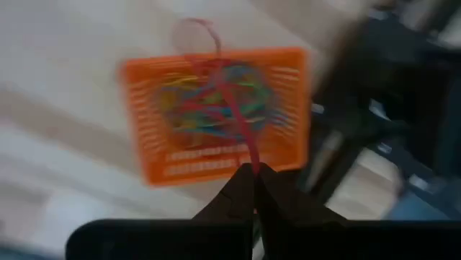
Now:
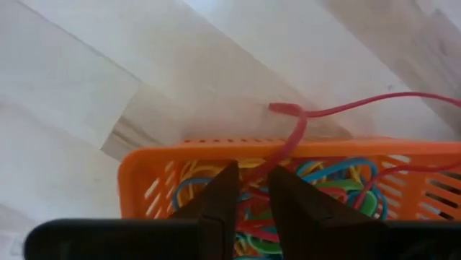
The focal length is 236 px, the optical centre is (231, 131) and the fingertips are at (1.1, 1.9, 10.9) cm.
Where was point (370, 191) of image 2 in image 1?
[264, 91]
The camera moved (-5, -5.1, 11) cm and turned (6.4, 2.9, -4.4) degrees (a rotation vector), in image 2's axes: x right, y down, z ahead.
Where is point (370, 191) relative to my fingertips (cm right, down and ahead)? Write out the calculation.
In image 1: (264, 91)
Lens distortion: small
Corrected for the turn = (264, 91) rotated by (-6.4, -2.9, 4.4) degrees = (253, 120)
Shift in x = 253 - 370 = -117 px
Pixels from centre = 253 - 231 = 22 px
Depth = (focal length × move right - pixels from centre × move ahead) / shift = (236 × (-5) - 22 × 11) / (-117) = (-1180 - 242) / (-117) = -1422 / (-117) = 12.2 cm
Right of the camera = (x - centre x) × depth / focal length = (370 - 231) × 12.2 / 236 = 7.2 cm
Down from the camera = (y - centre y) × depth / focal length = (191 - 131) × 12.2 / 236 = 3.1 cm
From the fingertips = (right, down, depth) - fingertips = (7.2, 3.1, 12.2) - (1.1, 1.9, 10.9) = (6.1, 1.2, 1.3) cm
If I closed now, would that point be between the fingertips? no
